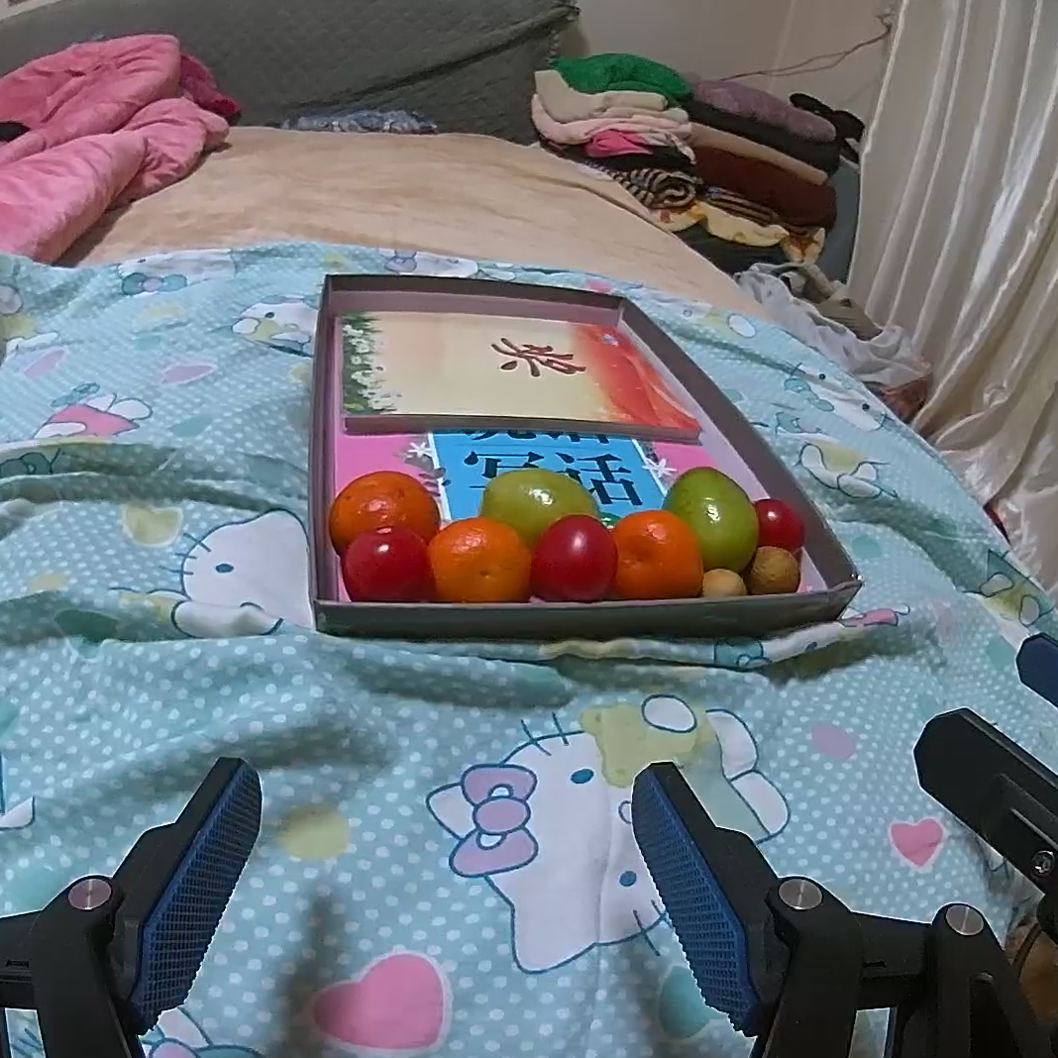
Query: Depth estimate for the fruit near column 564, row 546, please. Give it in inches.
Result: Its depth is about 7.6 inches.
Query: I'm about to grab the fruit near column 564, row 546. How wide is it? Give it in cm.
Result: That'd be about 2.8 centimetres.
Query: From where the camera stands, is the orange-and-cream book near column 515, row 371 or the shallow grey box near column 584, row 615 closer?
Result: Pretty sure it's the shallow grey box.
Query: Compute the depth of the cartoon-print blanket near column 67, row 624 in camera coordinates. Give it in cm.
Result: I'd say 18.3 centimetres.
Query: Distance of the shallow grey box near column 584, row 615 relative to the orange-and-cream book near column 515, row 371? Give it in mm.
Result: Straight line: 196 millimetres.
